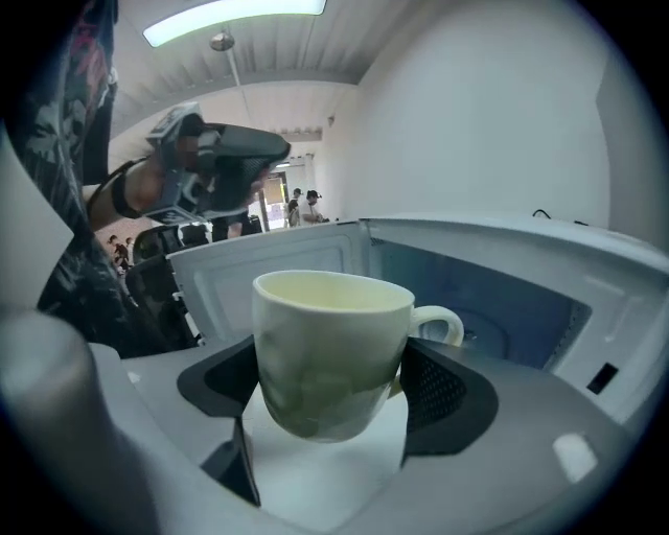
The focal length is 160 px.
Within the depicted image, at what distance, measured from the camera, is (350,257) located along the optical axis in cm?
29.8

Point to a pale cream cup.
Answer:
[329,350]

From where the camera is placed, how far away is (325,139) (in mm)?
2826

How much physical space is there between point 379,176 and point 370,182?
0.208 m

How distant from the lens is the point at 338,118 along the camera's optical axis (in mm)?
2060

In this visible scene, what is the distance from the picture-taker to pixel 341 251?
29.0cm

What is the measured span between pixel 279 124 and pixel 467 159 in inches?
123.93

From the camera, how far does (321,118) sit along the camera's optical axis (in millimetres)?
2326

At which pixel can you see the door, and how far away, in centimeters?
[274,258], 26.7 centimeters

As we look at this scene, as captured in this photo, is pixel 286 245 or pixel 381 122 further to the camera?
pixel 381 122

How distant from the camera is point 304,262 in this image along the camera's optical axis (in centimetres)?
28.2

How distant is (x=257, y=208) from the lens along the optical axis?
14.028 ft

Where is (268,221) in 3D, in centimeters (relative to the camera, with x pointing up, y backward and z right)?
(126.3, -447.0, -203.3)

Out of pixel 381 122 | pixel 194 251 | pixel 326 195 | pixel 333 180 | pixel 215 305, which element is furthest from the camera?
pixel 326 195

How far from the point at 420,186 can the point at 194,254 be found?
4.504 ft

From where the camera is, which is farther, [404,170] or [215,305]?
[404,170]

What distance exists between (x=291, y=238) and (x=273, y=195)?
4783 mm

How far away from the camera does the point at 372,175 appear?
5.375 feet

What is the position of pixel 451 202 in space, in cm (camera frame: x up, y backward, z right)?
(39.9, -86.5, 76.0)
